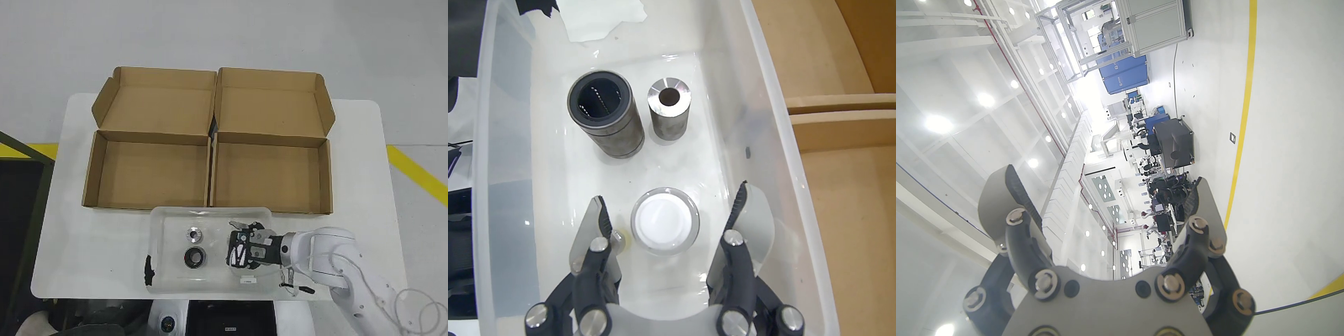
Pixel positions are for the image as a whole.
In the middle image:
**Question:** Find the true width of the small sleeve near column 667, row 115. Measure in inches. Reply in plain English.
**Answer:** I'd say 1.4 inches.

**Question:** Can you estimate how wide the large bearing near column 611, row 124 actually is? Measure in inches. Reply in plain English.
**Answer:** Just about 1.8 inches.

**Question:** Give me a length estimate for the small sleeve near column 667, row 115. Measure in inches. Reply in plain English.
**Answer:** Maybe 2.4 inches.

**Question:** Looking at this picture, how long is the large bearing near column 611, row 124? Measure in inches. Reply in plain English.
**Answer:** That's around 3.0 inches.

